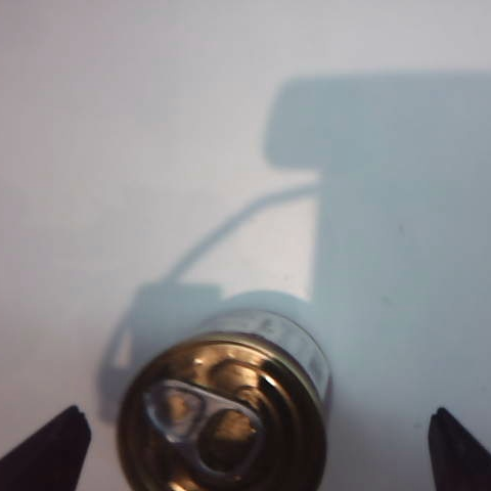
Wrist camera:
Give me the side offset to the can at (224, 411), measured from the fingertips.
Left: 0.5 inches
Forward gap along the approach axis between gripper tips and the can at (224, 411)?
0.6 inches
